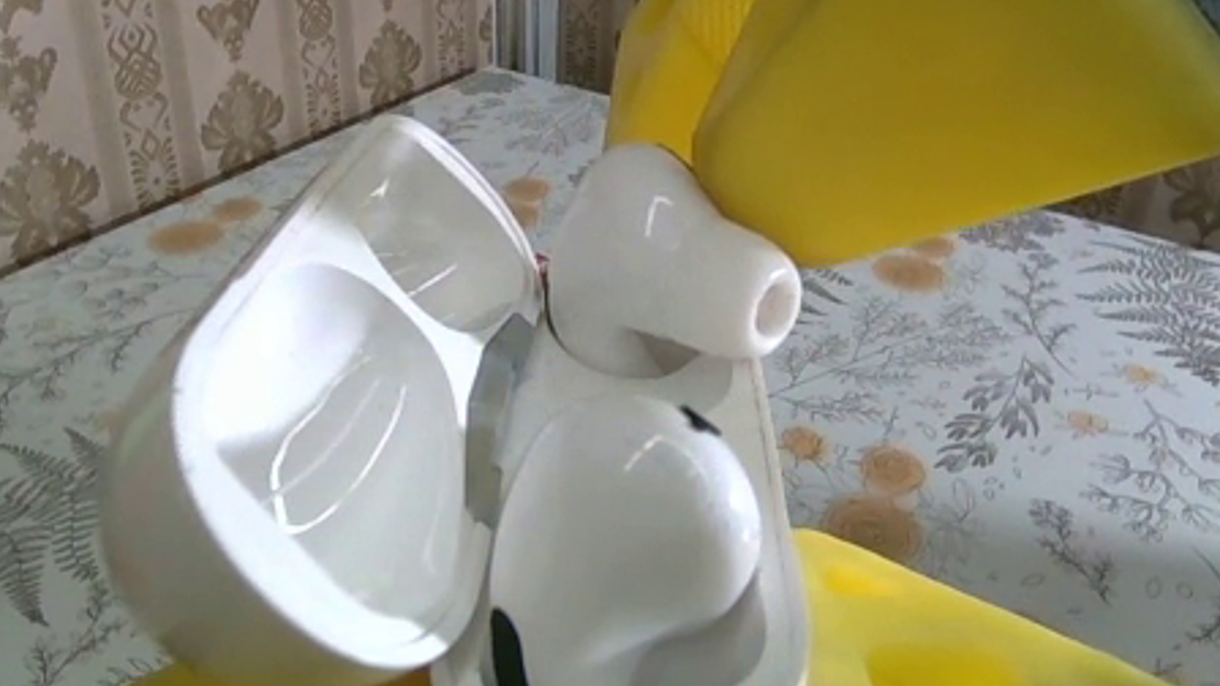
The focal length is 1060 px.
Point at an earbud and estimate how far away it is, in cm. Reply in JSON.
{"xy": [630, 515], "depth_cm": 5.6}
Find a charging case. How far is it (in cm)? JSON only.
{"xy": [298, 545], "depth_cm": 5.0}
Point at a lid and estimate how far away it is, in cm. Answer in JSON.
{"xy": [322, 401], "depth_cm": 6.2}
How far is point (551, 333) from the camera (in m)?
0.09
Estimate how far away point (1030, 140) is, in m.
0.08
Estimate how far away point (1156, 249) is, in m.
0.64
